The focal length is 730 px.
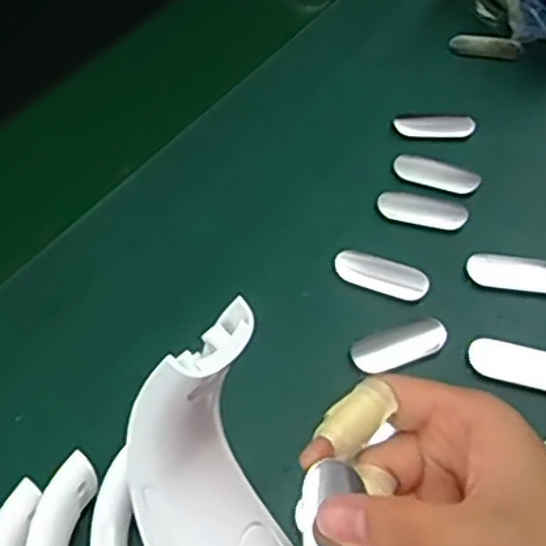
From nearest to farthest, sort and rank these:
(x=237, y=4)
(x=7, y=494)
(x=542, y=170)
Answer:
(x=7, y=494), (x=542, y=170), (x=237, y=4)

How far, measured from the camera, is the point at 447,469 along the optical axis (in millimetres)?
298

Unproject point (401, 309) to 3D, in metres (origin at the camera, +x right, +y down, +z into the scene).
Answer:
(0.077, 0.020, 0.473)

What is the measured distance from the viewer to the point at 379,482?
29.2 centimetres

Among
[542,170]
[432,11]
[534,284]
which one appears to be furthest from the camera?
[432,11]

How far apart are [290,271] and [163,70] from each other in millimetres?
357

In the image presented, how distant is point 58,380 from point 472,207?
0.294 m

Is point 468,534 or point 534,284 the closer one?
point 468,534

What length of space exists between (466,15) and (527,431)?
430 mm

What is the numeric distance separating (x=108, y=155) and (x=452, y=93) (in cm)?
36.9

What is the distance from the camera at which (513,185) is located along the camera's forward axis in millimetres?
527

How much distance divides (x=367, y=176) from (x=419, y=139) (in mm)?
52

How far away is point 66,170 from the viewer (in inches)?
30.00

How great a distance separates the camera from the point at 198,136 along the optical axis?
55.9 centimetres

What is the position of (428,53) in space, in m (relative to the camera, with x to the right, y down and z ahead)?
(0.131, -0.185, 0.609)

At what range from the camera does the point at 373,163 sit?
1.796 ft

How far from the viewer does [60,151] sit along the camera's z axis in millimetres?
761

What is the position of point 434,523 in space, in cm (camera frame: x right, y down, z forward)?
(5.1, 7.8, 26.1)

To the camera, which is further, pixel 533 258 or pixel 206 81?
pixel 206 81

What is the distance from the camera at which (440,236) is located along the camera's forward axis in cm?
50.5

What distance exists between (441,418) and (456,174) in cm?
28.5

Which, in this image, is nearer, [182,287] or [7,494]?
[7,494]

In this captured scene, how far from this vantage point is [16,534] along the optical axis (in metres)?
0.361
